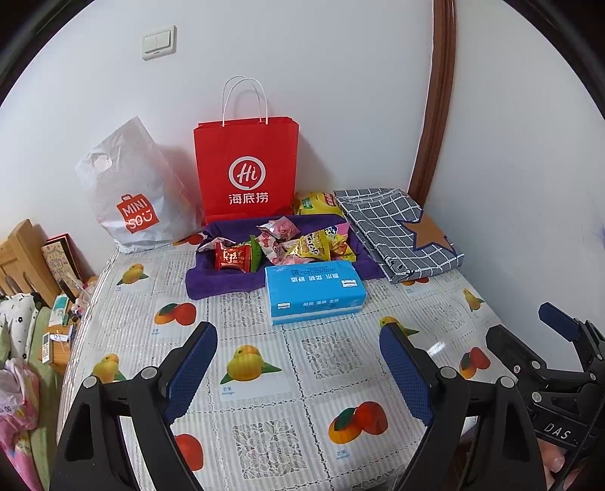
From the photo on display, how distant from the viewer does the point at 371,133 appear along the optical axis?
587 mm

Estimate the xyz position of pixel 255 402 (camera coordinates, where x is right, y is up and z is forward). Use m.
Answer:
(-0.056, -0.181, 0.259)

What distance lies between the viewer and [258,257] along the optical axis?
1.492 ft

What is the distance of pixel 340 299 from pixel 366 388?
0.14m

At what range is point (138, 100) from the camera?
1.185ft

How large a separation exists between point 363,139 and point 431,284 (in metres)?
0.45

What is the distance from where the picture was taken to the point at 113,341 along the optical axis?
294 mm

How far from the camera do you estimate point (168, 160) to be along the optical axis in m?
0.50

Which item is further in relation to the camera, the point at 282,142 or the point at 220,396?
the point at 282,142

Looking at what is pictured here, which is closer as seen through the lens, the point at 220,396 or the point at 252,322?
the point at 220,396

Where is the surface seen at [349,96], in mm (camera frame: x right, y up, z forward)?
(138, 452, 499)

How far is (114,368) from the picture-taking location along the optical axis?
25.8 cm

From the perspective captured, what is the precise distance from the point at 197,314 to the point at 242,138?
0.36 meters

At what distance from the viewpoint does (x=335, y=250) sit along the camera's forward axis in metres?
0.47

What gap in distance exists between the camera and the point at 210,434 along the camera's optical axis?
217mm

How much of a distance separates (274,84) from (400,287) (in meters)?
0.56

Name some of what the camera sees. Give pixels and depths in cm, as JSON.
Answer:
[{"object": "table", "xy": [264, 400], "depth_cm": 26.3}, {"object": "red paper bag", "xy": [246, 170], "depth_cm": 48.4}, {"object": "purple towel", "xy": [215, 281], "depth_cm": 39.2}, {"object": "folded grey checked cloth", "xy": [397, 230], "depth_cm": 57.5}, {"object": "yellow snack bag", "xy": [315, 204], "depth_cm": 61.8}, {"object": "white Miniso plastic bag", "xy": [132, 192], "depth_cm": 39.0}]

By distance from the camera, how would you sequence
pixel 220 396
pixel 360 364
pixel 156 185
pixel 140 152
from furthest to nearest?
1. pixel 156 185
2. pixel 140 152
3. pixel 360 364
4. pixel 220 396
